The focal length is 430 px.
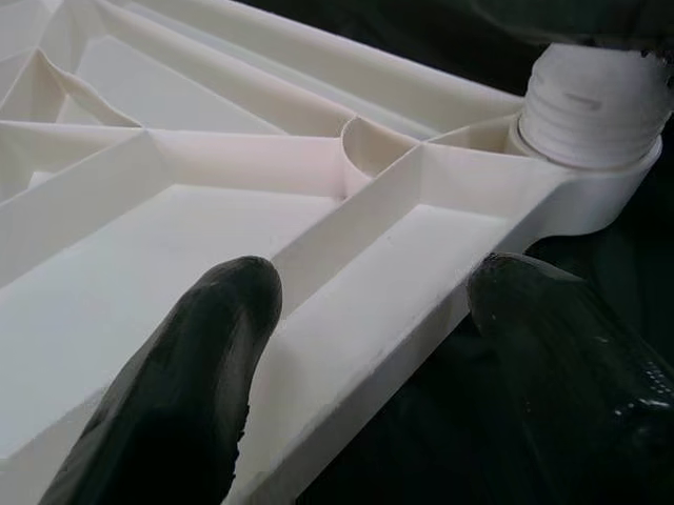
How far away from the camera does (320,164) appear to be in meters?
0.19

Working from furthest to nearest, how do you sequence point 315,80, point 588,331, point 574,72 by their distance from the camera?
point 315,80 → point 574,72 → point 588,331

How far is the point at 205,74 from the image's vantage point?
265 mm

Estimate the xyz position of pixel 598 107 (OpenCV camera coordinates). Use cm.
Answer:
(8.4, -4.7, 14.1)

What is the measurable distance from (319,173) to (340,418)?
0.364 feet

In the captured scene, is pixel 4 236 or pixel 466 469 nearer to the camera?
pixel 466 469

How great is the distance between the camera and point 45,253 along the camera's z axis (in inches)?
7.15

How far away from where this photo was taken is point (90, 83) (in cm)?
28.9

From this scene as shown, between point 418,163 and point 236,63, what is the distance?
14.1cm

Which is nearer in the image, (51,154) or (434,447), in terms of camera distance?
(434,447)

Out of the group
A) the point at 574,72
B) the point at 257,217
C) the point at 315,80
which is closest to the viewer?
the point at 574,72

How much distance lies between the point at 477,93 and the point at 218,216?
0.13 m

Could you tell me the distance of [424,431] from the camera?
125 mm

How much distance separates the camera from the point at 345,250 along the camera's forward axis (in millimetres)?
155

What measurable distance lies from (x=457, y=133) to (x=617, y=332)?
0.442 ft

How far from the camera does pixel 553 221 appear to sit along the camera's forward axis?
165mm

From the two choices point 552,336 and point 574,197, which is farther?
point 574,197

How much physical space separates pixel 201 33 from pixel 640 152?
293 millimetres

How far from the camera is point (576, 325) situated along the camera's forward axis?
66mm

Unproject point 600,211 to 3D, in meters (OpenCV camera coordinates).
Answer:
(0.098, -0.015, 0.162)

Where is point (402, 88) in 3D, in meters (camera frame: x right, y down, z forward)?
(0.031, -0.084, 0.223)

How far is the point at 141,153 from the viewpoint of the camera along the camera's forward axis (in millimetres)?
202

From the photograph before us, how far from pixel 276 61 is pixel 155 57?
9.3cm
